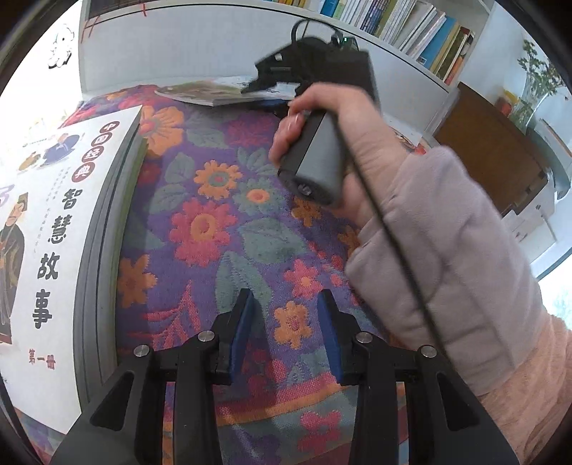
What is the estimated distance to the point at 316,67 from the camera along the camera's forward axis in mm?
135

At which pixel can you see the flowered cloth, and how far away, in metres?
(215, 222), 0.144 metres

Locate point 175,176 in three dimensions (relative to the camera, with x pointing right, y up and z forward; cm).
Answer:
(-8.7, 5.0, 15.6)

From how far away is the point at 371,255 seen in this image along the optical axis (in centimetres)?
11.6

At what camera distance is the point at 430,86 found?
1.346 ft

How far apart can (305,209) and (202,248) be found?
87 millimetres

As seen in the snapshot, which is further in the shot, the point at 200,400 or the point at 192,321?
the point at 192,321

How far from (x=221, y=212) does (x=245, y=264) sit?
43 millimetres

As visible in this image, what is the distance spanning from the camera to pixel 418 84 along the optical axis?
41.3cm

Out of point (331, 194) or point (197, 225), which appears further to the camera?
point (197, 225)

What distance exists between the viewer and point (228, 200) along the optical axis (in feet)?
0.517

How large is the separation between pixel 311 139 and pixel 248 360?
0.416 ft

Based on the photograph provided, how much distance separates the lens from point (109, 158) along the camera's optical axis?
3.95 inches

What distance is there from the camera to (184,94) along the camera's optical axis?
0.240m

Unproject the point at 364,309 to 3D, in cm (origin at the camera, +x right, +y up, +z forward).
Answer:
(5.4, -4.8, 13.6)

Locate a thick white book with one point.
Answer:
(47, 233)

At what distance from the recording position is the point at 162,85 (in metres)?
0.276

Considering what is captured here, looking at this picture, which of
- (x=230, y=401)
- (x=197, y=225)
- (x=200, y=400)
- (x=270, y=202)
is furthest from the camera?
(x=270, y=202)

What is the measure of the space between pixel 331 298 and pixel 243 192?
0.340 ft
